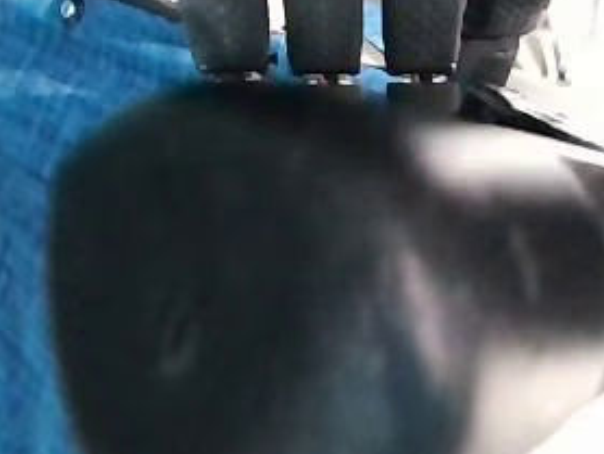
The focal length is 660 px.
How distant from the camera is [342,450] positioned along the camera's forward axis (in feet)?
0.196

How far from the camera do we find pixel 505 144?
0.077 metres

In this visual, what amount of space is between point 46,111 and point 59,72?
21 mm

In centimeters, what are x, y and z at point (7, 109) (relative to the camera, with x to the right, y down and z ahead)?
(-14.9, -6.2, 36.1)

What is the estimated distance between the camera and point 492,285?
63mm

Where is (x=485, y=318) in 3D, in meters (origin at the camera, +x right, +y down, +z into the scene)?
(0.017, 0.009, 0.061)

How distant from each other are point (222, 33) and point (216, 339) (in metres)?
0.075

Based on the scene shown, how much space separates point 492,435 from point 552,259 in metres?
0.019

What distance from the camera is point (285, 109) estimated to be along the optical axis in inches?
3.17

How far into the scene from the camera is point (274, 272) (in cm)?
6.6

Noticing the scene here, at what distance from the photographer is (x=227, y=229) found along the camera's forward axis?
7.0 centimetres

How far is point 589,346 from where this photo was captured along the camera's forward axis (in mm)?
70

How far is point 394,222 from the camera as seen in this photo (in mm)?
61

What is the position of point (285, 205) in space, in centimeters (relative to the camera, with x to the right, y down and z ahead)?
(-0.2, -0.2, 6.6)

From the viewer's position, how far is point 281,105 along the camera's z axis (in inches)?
3.21
